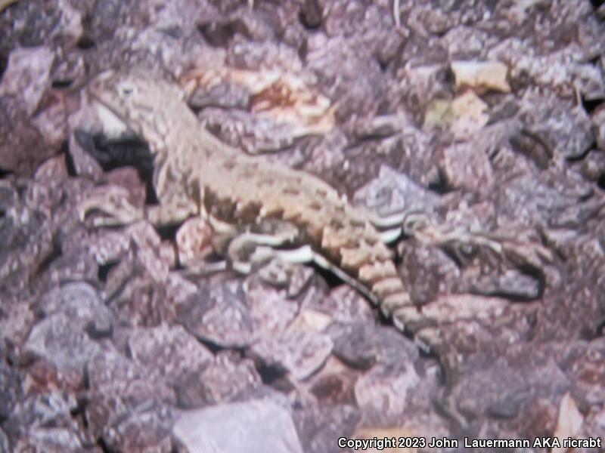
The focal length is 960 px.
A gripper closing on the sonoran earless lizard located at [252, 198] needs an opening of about 17 mm.
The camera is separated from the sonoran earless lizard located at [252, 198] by 164 mm.
